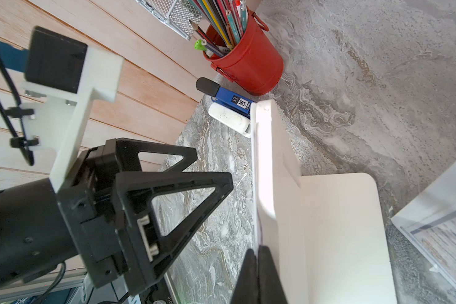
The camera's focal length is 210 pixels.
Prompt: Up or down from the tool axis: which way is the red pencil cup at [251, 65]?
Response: Up

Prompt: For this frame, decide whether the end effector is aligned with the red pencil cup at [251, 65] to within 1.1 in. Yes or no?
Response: No

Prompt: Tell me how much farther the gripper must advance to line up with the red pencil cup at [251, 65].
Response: ~0.28 m

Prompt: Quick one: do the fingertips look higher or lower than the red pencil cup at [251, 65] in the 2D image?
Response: Lower

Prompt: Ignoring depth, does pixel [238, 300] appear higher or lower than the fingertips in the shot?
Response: Lower

